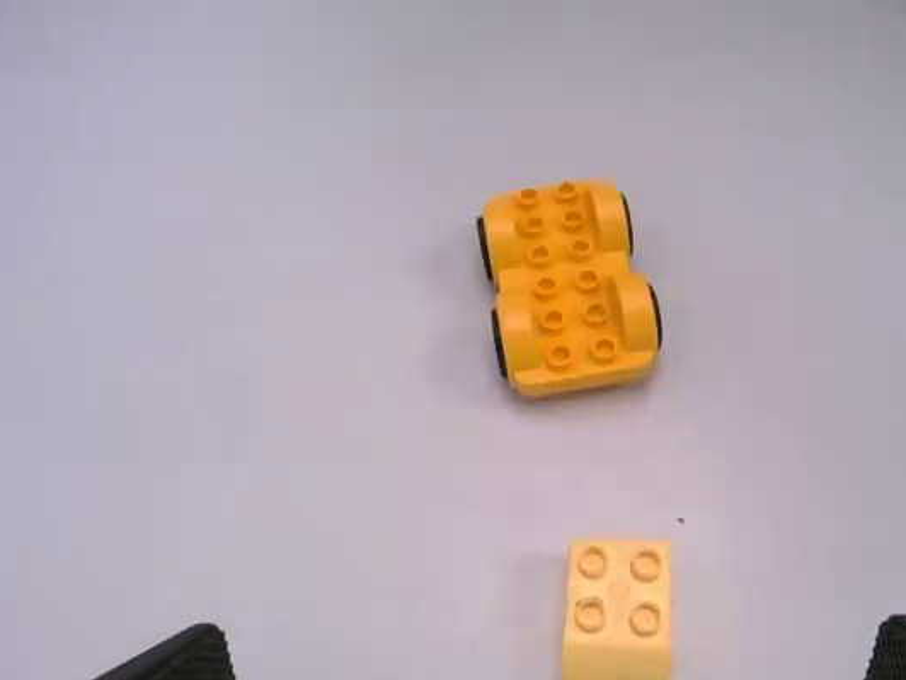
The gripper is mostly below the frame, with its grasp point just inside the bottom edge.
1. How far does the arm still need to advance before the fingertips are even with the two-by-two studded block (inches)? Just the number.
2.9
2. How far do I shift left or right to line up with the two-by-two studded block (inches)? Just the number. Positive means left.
-0.8
